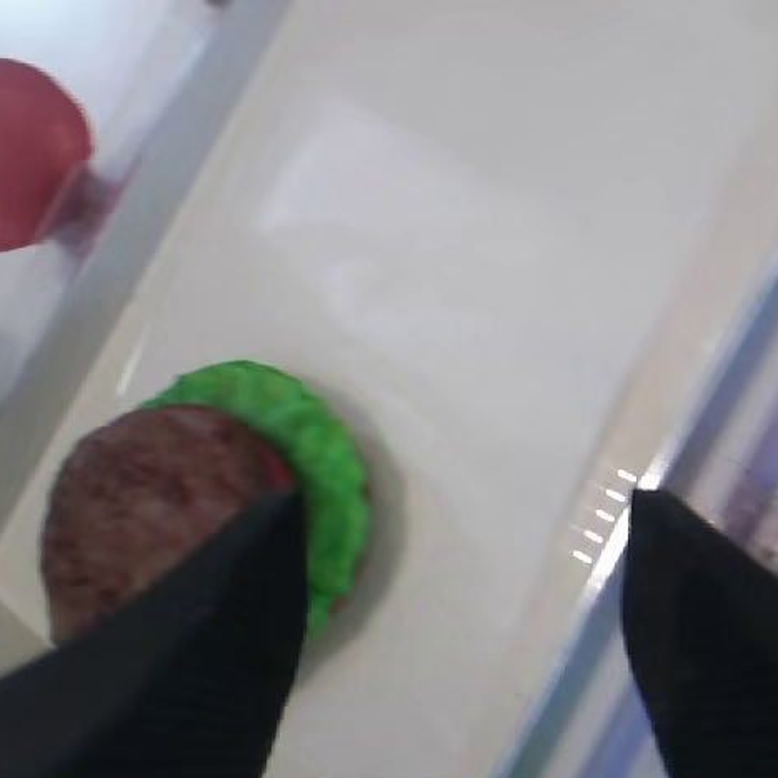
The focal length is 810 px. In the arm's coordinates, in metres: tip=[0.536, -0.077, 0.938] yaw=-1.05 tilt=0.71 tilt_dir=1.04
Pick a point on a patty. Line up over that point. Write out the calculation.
Patty: at (149, 483)
Where the gripper would land: (645, 551)
Error right in the image ≈ -0.145 m
Error up in the image ≈ 0.020 m
Image right, in the arm's axes = (cos(yaw), sin(yaw)) = (cos(-1.05), sin(-1.05)) = (0.498, -0.867)
Image up, in the arm's axes = (-sin(yaw), cos(yaw)) = (0.867, 0.498)
Move = error right × image right + error up × image up = -0.145 × (0.498, -0.867) + 0.020 × (0.867, 0.498) = (-0.055, 0.136) m
Target = tip + move = (0.536, -0.077) + (-0.055, 0.136) = (0.481, 0.059) m
Length of the move = √((-0.055)² + 0.136²) = 0.147 m
Lined up before the move (within 0.02 m)? 0.147 ≥ 0.02, so no
